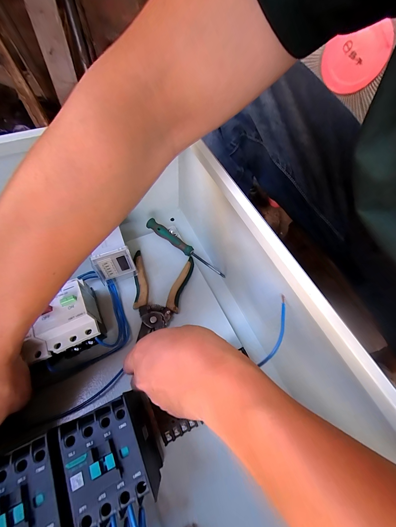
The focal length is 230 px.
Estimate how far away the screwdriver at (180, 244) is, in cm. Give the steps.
Edges: (147, 221), (225, 277)
True size across the view ~ 15.8 cm
Apparent size = sqrt((225 - 147)**2 + (277 - 221)**2) = 96 px
Distance from the camera = focal length * true size / apparent size = 230 * 15.8 / 96 = 37.9 cm
